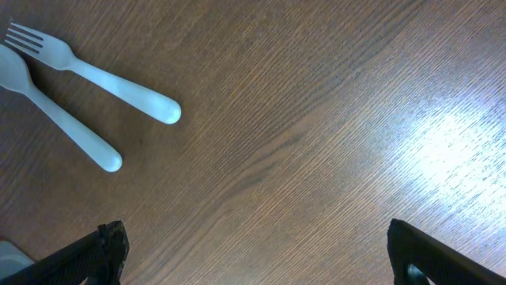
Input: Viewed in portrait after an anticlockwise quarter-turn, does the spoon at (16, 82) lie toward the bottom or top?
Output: bottom
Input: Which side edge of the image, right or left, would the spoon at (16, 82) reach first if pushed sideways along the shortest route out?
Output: left
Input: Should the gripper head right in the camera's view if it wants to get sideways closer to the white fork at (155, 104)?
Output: no
